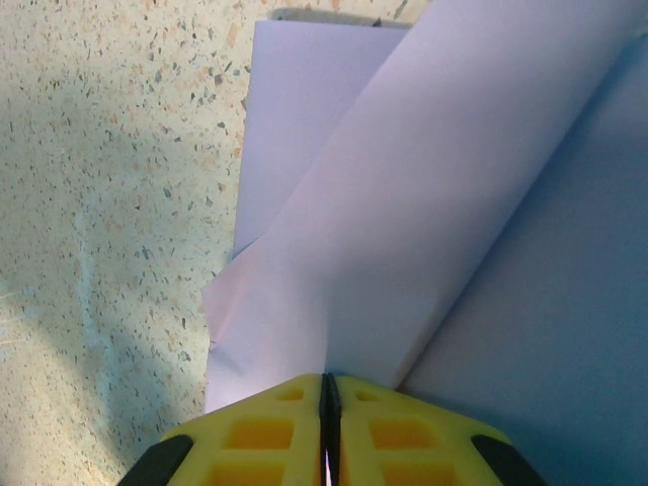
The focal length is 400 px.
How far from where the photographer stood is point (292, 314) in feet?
0.308

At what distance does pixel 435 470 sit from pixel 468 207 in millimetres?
41

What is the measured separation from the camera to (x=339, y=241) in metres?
0.082

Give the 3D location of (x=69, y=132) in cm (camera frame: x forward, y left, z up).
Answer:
(16.4, 10.7, 4.8)

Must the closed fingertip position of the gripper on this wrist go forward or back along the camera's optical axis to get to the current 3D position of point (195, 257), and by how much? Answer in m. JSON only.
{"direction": "forward", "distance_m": 0.028}

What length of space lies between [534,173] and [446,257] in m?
0.019

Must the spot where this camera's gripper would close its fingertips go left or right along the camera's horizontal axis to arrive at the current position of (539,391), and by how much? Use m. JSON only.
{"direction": "right", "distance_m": 0.035}

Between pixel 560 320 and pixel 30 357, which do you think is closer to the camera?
pixel 560 320

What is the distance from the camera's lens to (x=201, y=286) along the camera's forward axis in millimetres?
121

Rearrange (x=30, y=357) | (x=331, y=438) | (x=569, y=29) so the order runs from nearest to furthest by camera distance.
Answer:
1. (x=569, y=29)
2. (x=331, y=438)
3. (x=30, y=357)

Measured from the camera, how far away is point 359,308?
0.268 ft

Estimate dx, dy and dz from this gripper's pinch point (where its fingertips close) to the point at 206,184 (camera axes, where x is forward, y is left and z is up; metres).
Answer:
(0.020, 0.035, 0.052)

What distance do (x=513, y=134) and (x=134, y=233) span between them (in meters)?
0.127

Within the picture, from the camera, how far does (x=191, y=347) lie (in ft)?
0.424

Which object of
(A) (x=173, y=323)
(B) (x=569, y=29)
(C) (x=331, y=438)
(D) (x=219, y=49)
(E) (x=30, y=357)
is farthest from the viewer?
(E) (x=30, y=357)

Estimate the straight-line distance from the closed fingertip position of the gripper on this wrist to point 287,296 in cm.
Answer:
2.5

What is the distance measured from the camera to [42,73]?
17.3cm

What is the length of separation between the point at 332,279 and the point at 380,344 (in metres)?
0.017

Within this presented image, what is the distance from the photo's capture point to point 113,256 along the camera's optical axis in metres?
0.154

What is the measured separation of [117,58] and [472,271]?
0.440 feet

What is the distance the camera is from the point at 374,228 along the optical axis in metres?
0.077

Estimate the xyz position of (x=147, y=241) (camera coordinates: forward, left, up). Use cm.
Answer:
(13.7, 6.2, 0.2)

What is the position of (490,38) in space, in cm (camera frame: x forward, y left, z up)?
(6.1, -2.5, 3.2)

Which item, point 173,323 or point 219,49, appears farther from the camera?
point 173,323

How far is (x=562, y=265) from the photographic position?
62 millimetres

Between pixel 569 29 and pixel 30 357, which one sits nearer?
pixel 569 29
